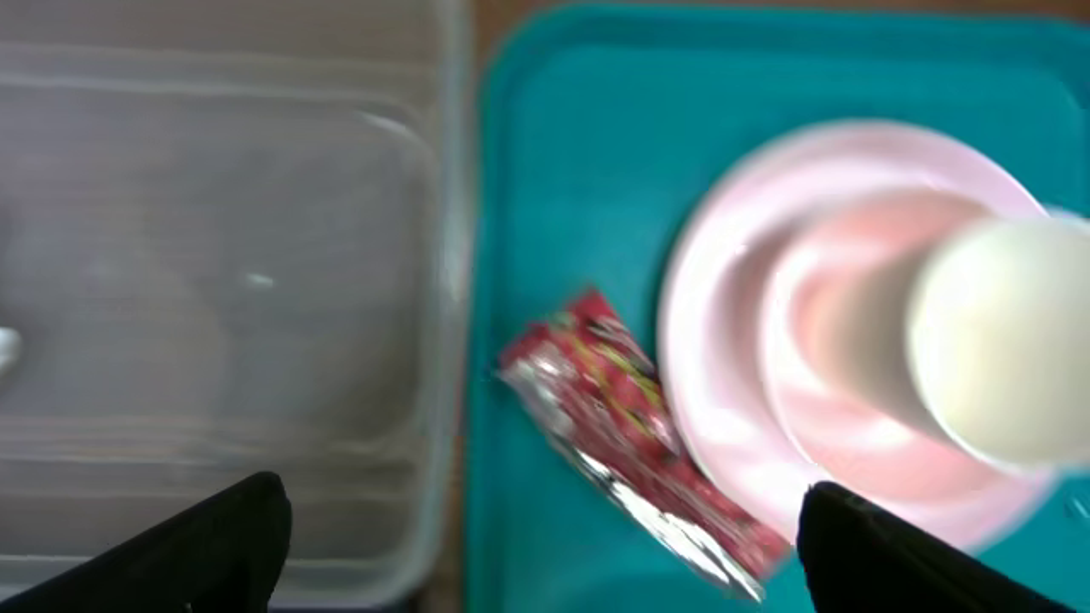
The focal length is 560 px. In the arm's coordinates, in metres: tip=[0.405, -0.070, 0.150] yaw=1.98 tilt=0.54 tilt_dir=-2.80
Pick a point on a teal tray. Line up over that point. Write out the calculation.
Teal tray: pixel (637, 94)
Where the gripper would land: (530, 416)
Gap right in the picture ≈ 0.048 m
Gap up in the picture ≈ 0.146 m
Picture right, in the arm's axes = (cos(yaw), sin(yaw)) = (cos(1.98), sin(1.98)) = (-0.398, 0.917)
Picture up, in the arm's axes = (-sin(yaw), cos(yaw)) = (-0.917, -0.398)
Move = gap right × picture right + gap up × picture up = 0.048 × (-0.398, 0.917) + 0.146 × (-0.917, -0.398) = (-0.153, -0.014) m
Target = tip + move = (0.405, -0.070) + (-0.153, -0.014) = (0.252, -0.084) m
Length of the move = √((-0.153)² + (-0.014)²) = 0.154 m
Lined up already (within 0.02 m)? 0.154 ≥ 0.02, so no
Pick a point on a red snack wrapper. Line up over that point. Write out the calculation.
Red snack wrapper: pixel (576, 368)
Where the gripper would land: (530, 416)
Gap right in the picture ≈ 0.018 m
Gap up in the picture ≈ 0.019 m
Picture right, in the arm's axes = (cos(yaw), sin(yaw)) = (cos(1.98), sin(1.98)) = (-0.398, 0.917)
Picture up, in the arm's axes = (-sin(yaw), cos(yaw)) = (-0.917, -0.398)
Move = gap right × picture right + gap up × picture up = 0.018 × (-0.398, 0.917) + 0.019 × (-0.917, -0.398) = (-0.025, 0.009) m
Target = tip + move = (0.405, -0.070) + (-0.025, 0.009) = (0.380, -0.061) m
Length of the move = √((-0.025)² + 0.009²) = 0.027 m
Lined up already (within 0.02 m)? 0.027 ≥ 0.02, so no
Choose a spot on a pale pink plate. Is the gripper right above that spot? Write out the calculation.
Pale pink plate: pixel (830, 162)
Where the gripper would land: (530, 416)
Gap right in the picture ≈ 0.131 m
Gap up in the picture ≈ 0.111 m
Picture right, in the arm's axes = (cos(yaw), sin(yaw)) = (cos(1.98), sin(1.98)) = (-0.398, 0.917)
Picture up, in the arm's axes = (-sin(yaw), cos(yaw)) = (-0.917, -0.398)
Move = gap right × picture right + gap up × picture up = 0.131 × (-0.398, 0.917) + 0.111 × (-0.917, -0.398) = (-0.154, 0.076) m
Target = tip + move = (0.405, -0.070) + (-0.154, 0.076) = (0.251, 0.006) m
Length of the move = √((-0.154)² + 0.076²) = 0.172 m
Lined up (within 0.02 m)? 0.172 ≥ 0.02, so no
